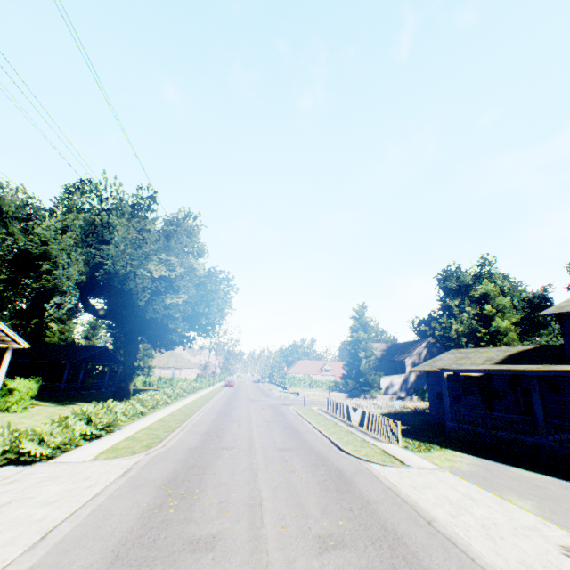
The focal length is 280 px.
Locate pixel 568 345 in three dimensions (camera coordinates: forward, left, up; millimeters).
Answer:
(17609, -17527, -3714)

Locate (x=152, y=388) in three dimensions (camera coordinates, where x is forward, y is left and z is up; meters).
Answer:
(46.78, 21.71, -17.03)

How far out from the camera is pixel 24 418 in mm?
18359

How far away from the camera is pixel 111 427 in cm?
1497

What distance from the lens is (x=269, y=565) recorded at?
18.2 ft

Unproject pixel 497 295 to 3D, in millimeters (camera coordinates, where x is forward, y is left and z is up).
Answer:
(35344, -26342, -1270)

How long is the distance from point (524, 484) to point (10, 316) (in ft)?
178

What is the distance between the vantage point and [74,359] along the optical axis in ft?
108

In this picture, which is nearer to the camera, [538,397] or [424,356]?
[538,397]

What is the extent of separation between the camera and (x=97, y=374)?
1929 inches

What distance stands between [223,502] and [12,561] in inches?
175

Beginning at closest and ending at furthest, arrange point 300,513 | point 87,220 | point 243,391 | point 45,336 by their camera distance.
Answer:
point 300,513 → point 87,220 → point 243,391 → point 45,336

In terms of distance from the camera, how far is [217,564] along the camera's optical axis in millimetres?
5531

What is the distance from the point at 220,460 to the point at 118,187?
81.5ft

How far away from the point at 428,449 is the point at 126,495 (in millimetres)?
14652

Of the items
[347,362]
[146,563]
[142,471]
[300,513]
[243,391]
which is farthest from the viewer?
[243,391]

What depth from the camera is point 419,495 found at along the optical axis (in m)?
9.20

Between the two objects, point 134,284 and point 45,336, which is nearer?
point 134,284

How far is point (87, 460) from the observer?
1077 cm

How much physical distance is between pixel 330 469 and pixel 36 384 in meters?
22.2

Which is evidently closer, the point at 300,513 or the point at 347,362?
the point at 300,513

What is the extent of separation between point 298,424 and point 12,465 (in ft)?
52.0

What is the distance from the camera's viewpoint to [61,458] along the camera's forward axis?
35.7ft
